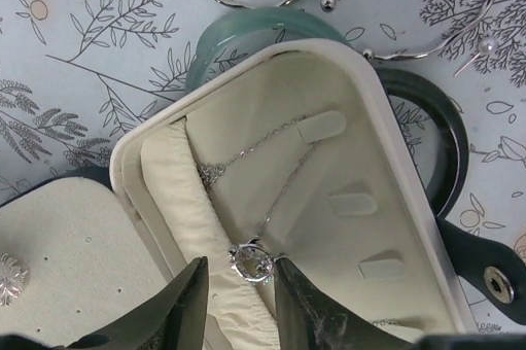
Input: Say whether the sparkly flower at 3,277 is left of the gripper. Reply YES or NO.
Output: YES
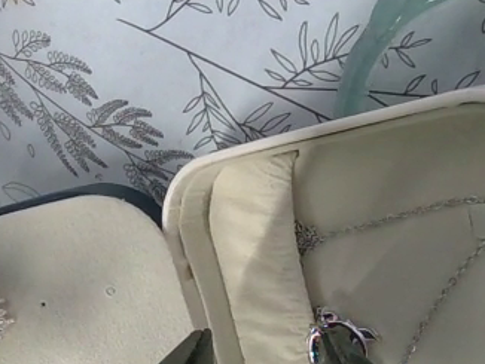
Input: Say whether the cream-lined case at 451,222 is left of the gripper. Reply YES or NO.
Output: NO
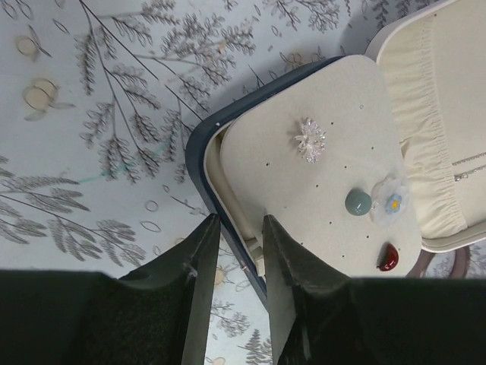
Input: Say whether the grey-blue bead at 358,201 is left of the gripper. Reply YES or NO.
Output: NO
